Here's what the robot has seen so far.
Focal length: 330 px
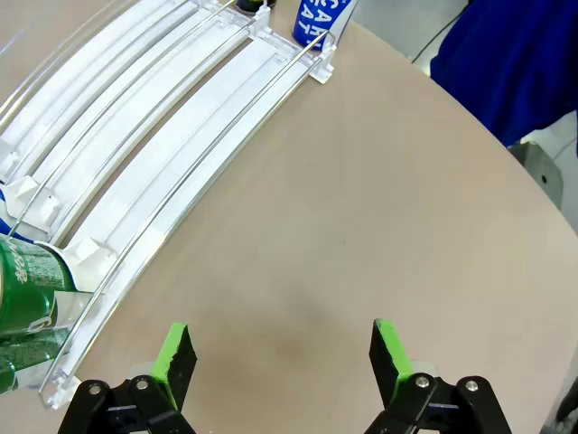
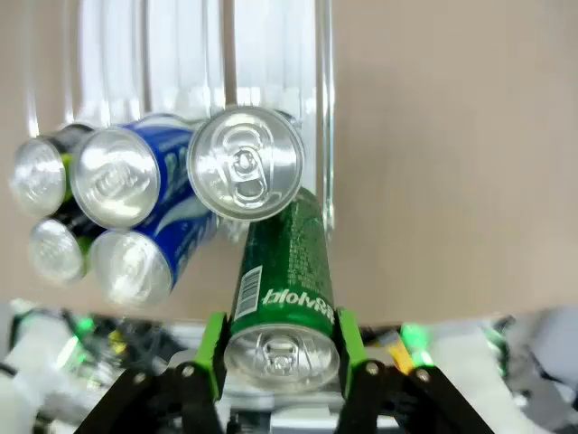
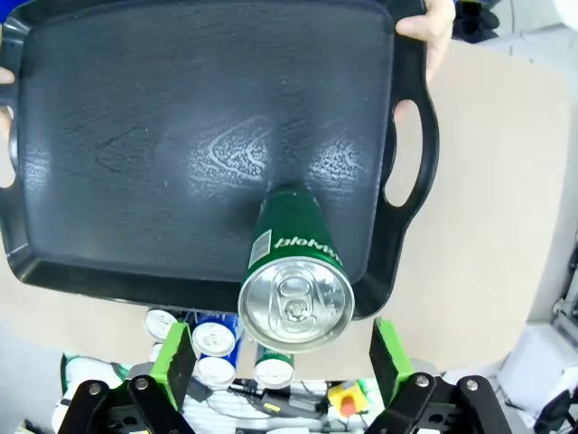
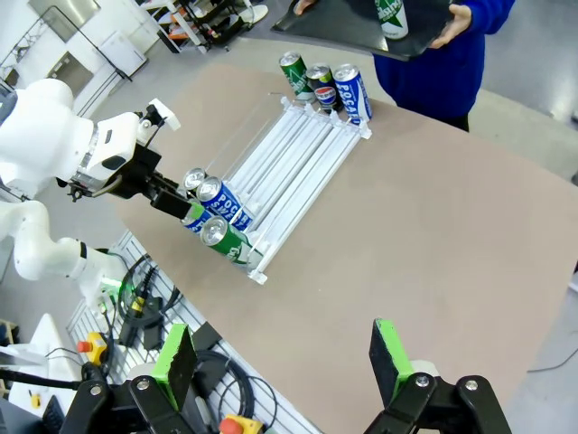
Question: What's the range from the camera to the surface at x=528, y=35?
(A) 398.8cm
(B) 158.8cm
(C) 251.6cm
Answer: (B) 158.8cm

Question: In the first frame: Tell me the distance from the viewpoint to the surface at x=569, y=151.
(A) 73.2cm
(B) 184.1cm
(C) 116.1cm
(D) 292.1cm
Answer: (C) 116.1cm

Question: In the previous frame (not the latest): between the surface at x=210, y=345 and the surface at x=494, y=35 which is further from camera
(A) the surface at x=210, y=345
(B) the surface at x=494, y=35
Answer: (B) the surface at x=494, y=35

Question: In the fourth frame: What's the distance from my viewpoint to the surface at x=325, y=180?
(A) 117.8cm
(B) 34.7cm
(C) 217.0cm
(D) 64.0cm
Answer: (D) 64.0cm

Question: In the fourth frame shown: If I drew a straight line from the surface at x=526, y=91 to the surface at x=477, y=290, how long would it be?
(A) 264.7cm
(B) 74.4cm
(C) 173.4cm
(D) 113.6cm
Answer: (C) 173.4cm

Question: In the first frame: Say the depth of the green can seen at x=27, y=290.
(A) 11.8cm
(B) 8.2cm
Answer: (A) 11.8cm

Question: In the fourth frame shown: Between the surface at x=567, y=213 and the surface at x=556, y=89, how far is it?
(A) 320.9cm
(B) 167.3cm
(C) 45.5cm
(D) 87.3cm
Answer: (B) 167.3cm

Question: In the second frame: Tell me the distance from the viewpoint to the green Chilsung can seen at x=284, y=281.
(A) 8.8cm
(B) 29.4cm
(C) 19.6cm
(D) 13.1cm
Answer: (D) 13.1cm

